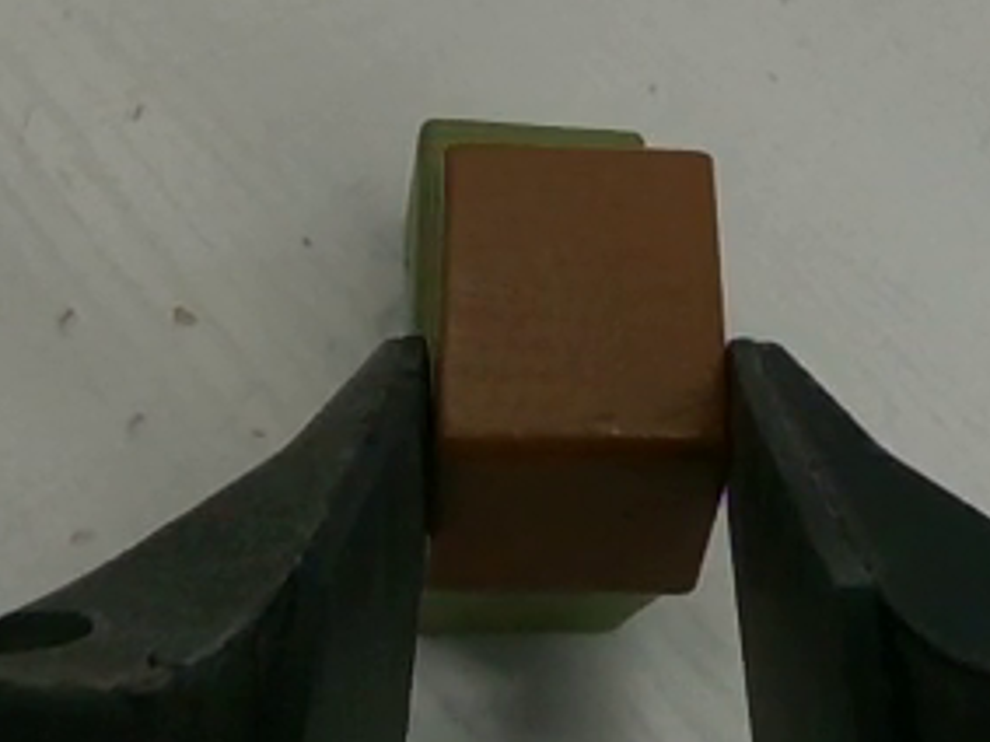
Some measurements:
> Can the hand, opened 0.04 metres, get around the brown-orange block?
A. No
B. Yes
B
> How long is it, the brown-orange block?
A. 0.048 metres
B. 0.023 metres
C. 0.098 metres
D. 0.011 metres
A
